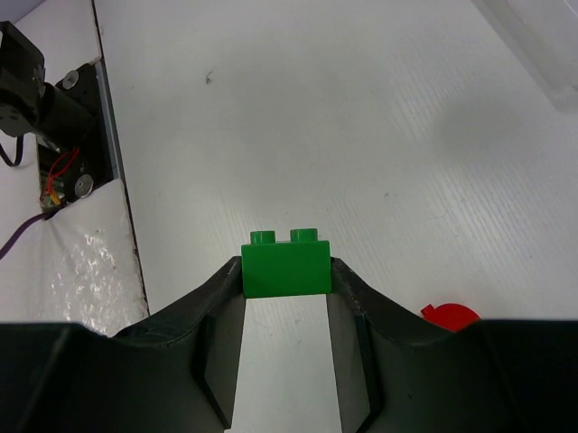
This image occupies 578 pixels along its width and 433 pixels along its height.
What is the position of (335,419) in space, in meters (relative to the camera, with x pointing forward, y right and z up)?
(0.275, 0.039, -0.160)

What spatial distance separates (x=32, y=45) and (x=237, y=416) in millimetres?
422

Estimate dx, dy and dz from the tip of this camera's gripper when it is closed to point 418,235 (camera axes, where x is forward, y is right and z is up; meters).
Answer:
(0.140, 0.108, 0.004)

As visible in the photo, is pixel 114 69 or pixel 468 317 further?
pixel 114 69

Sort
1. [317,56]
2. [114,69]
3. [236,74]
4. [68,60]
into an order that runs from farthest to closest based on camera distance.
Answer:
[68,60]
[114,69]
[236,74]
[317,56]

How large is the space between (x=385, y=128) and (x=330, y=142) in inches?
2.03

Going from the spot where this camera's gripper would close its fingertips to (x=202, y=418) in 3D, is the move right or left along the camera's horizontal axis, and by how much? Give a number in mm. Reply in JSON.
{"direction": "left", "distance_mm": 18}

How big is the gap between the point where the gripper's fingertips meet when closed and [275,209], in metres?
0.193

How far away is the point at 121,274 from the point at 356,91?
1.021 feet

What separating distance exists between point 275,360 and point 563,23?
361 millimetres

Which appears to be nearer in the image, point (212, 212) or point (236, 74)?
point (212, 212)

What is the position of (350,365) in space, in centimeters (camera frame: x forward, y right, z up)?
(8.8, 1.6, -3.7)

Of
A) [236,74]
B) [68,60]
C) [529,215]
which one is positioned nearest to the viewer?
[529,215]

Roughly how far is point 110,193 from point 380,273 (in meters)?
0.323

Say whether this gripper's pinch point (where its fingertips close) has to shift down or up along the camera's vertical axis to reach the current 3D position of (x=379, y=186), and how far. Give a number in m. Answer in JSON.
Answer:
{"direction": "up", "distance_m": 0.046}

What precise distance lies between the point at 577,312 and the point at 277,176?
25.6 centimetres

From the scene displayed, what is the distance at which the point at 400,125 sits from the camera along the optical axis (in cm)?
31.8

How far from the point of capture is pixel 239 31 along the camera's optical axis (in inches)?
16.42

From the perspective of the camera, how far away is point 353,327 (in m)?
0.082

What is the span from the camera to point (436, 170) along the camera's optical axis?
11.68 inches

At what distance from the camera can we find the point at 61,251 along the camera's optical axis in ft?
1.401

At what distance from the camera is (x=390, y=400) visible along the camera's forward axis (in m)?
0.060

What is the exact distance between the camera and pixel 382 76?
13.25 inches

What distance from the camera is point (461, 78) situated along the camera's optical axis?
0.309 m

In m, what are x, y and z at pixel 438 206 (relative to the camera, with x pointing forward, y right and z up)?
(0.289, 0.124, 0.007)

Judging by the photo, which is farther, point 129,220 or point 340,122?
point 129,220

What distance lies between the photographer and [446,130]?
0.991 ft
